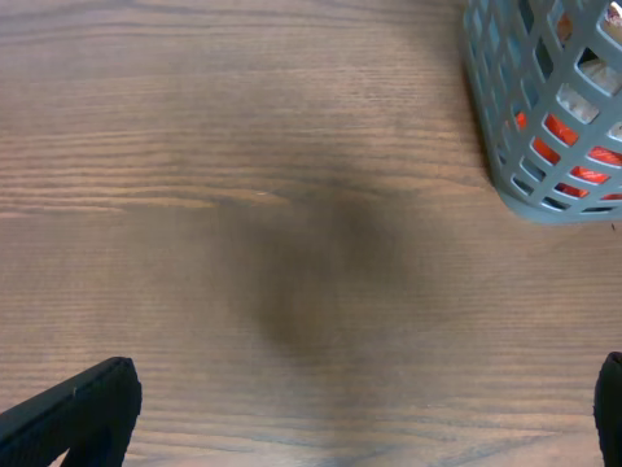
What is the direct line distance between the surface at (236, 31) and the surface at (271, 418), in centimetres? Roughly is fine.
36 centimetres
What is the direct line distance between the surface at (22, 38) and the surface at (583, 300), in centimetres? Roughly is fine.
57 centimetres
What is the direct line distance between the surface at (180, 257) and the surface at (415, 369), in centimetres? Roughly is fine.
20 centimetres
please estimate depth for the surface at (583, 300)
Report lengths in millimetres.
297 millimetres
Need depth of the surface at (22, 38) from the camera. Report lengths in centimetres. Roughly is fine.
44 centimetres
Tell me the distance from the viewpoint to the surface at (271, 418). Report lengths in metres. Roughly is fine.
0.28 metres
